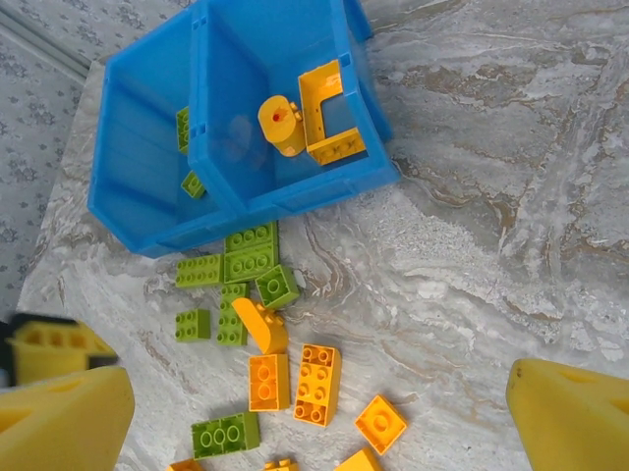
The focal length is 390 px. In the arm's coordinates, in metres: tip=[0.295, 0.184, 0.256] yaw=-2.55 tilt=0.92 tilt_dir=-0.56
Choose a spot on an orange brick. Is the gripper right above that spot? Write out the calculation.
Orange brick: pixel (269, 387)
Going straight down, the gripper lands at: (469, 380)
Gap right in the picture: about -0.168 m
Gap up in the picture: about -0.002 m
Picture right, in the arm's axes = (cos(yaw), sin(yaw)) = (cos(-2.55), sin(-2.55)) = (-0.830, -0.558)
Picture up, in the arm's axes = (-sin(yaw), cos(yaw)) = (0.558, -0.830)
Move = gap right * picture right + gap up * picture up = -0.168 * (-0.830, -0.558) + (-0.002) * (0.558, -0.830) = (0.138, 0.095) m
Target = tip + move = (0.295, 0.184) + (0.138, 0.095) = (0.433, 0.279) m
Distance to move = sqrt(0.138^2 + 0.095^2) = 0.168 m
Lined up (within 0.02 m)? 0.168 >= 0.02, so no
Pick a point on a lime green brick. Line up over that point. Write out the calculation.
Lime green brick: pixel (201, 270)
Going straight down, the gripper lands at: (469, 380)
Gap right in the picture: about -0.258 m
Gap up in the picture: about 0.120 m
Picture right, in the arm's axes = (cos(yaw), sin(yaw)) = (cos(-2.55), sin(-2.55)) = (-0.830, -0.558)
Picture up, in the arm's axes = (-sin(yaw), cos(yaw)) = (0.558, -0.830)
Move = gap right * picture right + gap up * picture up = -0.258 * (-0.830, -0.558) + 0.120 * (0.558, -0.830) = (0.281, 0.044) m
Target = tip + move = (0.295, 0.184) + (0.281, 0.044) = (0.576, 0.228) m
Distance to move = sqrt(0.281^2 + 0.044^2) = 0.284 m
Lined up before the move (within 0.02 m)? 0.284 >= 0.02, so no
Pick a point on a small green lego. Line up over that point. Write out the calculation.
Small green lego: pixel (276, 285)
Going straight down, the gripper lands at: (469, 380)
Gap right in the picture: about -0.163 m
Gap up in the picture: about 0.093 m
Picture right, in the arm's axes = (cos(yaw), sin(yaw)) = (cos(-2.55), sin(-2.55)) = (-0.830, -0.558)
Picture up, in the arm's axes = (-sin(yaw), cos(yaw)) = (0.558, -0.830)
Move = gap right * picture right + gap up * picture up = -0.163 * (-0.830, -0.558) + 0.093 * (0.558, -0.830) = (0.187, 0.014) m
Target = tip + move = (0.295, 0.184) + (0.187, 0.014) = (0.482, 0.198) m
Distance to move = sqrt(0.187^2 + 0.014^2) = 0.188 m
Lined up before the move (within 0.02 m)? 0.188 >= 0.02, so no
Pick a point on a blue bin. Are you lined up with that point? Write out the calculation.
Blue bin: pixel (226, 54)
Going straight down, the gripper lands at: (469, 380)
Gap right in the picture: about -0.180 m
Gap up in the picture: about 0.329 m
Picture right, in the arm's axes = (cos(yaw), sin(yaw)) = (cos(-2.55), sin(-2.55)) = (-0.830, -0.558)
Picture up, in the arm's axes = (-sin(yaw), cos(yaw)) = (0.558, -0.830)
Move = gap right * picture right + gap up * picture up = -0.180 * (-0.830, -0.558) + 0.329 * (0.558, -0.830) = (0.333, -0.173) m
Target = tip + move = (0.295, 0.184) + (0.333, -0.173) = (0.628, 0.011) m
Distance to move = sqrt(0.333^2 + (-0.173)^2) = 0.375 m
Lined up (within 0.02 m)? 0.375 >= 0.02, so no
